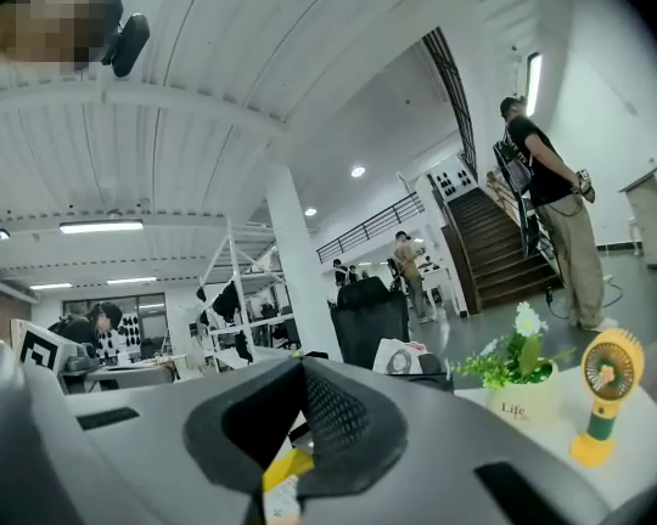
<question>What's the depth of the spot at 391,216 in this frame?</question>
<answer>6.97 meters</answer>
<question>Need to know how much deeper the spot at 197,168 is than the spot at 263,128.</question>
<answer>0.29 meters</answer>
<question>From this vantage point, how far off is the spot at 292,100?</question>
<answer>1.43 meters</answer>
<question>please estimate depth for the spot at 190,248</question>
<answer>3.33 meters</answer>
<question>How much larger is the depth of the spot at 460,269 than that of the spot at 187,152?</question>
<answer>0.87 meters</answer>
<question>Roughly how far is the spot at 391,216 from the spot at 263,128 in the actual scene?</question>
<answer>6.31 meters</answer>
